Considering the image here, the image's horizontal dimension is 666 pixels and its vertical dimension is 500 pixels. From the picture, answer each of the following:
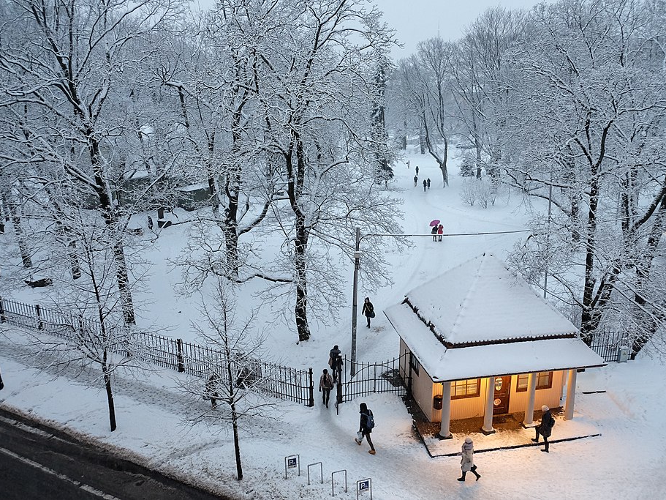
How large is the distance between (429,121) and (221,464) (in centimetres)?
5018

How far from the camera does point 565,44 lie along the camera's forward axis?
950 inches

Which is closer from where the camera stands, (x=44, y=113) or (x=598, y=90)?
(x=598, y=90)

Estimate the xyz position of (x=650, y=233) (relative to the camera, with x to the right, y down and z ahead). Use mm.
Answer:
(13342, -709, 20711)

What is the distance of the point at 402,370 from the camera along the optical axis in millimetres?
19126

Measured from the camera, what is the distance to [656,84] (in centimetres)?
2012

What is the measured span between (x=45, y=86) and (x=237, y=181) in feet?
27.8

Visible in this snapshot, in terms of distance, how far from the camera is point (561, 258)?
1863cm

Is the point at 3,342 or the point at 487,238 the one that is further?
the point at 487,238

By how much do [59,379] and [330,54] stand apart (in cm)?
1659

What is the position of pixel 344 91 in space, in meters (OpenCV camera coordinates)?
(0.48, -6.43, 20.45)

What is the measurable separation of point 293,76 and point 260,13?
3.04 m

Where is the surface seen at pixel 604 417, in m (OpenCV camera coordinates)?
(9.38, 5.77, 17.04)

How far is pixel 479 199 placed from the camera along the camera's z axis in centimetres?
4199

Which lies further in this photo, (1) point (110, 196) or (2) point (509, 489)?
(1) point (110, 196)

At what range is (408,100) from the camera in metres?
60.4

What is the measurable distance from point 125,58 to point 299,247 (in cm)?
1197

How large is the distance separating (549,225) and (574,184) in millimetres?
2069

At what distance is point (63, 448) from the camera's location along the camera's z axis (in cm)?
1562

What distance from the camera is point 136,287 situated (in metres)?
24.7

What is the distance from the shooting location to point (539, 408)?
17.1 m

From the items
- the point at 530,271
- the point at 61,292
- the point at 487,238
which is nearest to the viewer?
the point at 530,271

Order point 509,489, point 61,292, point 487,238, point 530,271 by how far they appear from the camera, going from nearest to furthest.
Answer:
point 509,489
point 530,271
point 61,292
point 487,238
